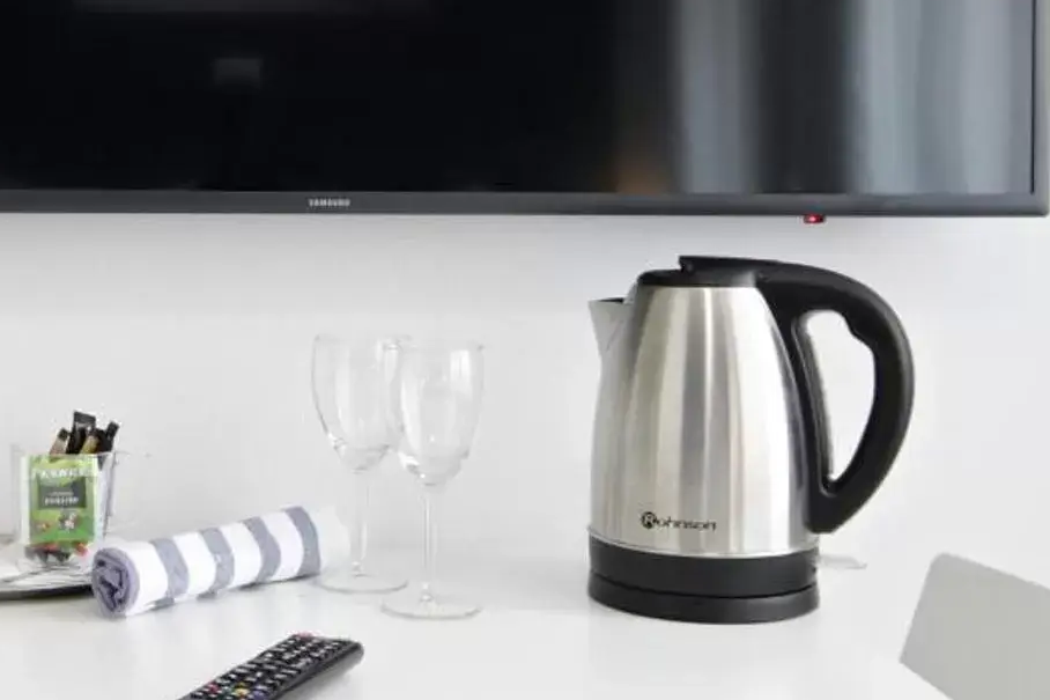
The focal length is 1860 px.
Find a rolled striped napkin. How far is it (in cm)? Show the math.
Position in the image: (214, 561)
Endpoints: (94, 582), (344, 535)
Size in the image = √((344 - 94)² + (582 - 535)²) = 254 px
Real size ≈ 16.4 cm
Depth = focal length · real size / size in the image = 1860 · 16.4 / 254 = 120.1 cm
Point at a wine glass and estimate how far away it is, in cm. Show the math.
Position in the image: (434, 450)
Endpoints: (428, 616), (440, 341)
Size in the image = √((440 - 428)² + (616 - 341)²) = 275 px
Real size ≈ 17.2 cm
Depth = focal length · real size / size in the image = 1860 · 17.2 / 275 = 116.3 cm
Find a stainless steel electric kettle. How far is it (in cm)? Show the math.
Position in the image: (729, 439)
Endpoints: (671, 616), (782, 266)
Size in the image = √((782 - 671)² + (616 - 266)²) = 367 px
Real size ≈ 22.6 cm
Depth = focal length · real size / size in the image = 1860 · 22.6 / 367 = 114.5 cm
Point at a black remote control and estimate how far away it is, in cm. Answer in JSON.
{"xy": [250, 694], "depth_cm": 93.9}
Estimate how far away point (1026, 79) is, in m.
1.367
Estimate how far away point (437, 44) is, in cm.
136.8
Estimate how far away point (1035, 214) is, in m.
1.375
